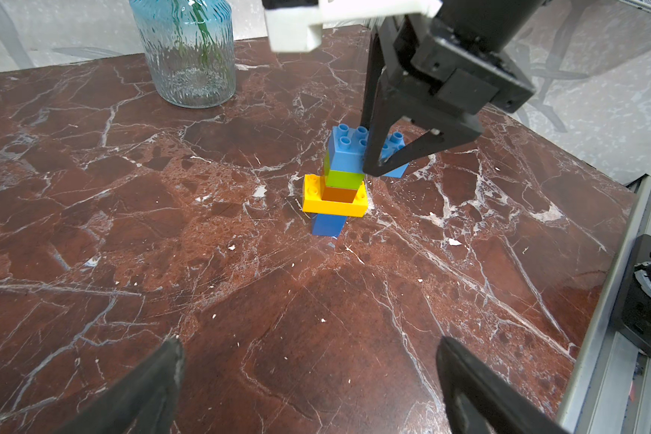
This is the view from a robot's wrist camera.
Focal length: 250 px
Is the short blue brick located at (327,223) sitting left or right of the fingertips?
Right
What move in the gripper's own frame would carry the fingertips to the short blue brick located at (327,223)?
Right 1.9 cm, down 5.2 cm, forward 17.6 cm
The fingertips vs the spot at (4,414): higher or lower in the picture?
Higher
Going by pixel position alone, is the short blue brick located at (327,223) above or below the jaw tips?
Above
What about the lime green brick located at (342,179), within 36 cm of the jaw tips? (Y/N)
Y
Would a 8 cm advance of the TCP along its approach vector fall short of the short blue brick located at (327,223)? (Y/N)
Y
